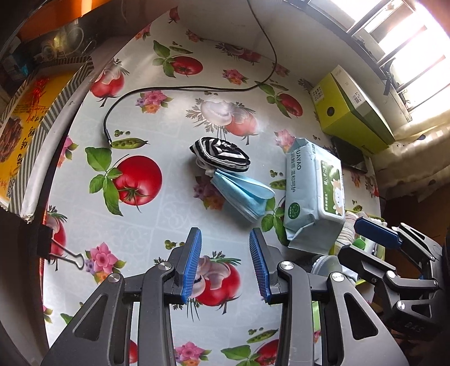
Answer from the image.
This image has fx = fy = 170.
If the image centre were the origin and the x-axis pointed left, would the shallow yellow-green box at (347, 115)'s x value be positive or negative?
negative

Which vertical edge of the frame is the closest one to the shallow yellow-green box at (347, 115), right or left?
right

